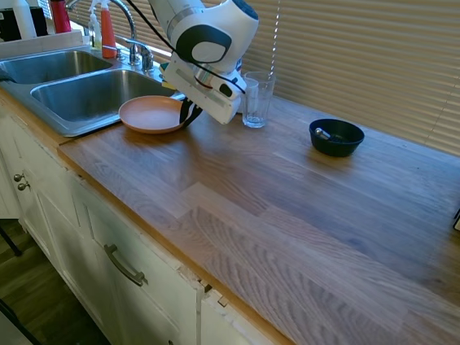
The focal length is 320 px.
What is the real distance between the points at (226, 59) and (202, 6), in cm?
11.3
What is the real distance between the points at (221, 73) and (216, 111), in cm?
10.2
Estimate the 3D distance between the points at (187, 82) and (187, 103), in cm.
5.9
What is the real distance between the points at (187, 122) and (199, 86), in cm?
11.3
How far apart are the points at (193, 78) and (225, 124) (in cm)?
13.0
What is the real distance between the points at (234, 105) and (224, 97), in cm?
3.0
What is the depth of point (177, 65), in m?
0.74
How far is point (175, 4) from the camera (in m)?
0.60
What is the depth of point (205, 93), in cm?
74.4
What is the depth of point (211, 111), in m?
0.76
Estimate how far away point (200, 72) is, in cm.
69.0
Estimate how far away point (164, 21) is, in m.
0.61
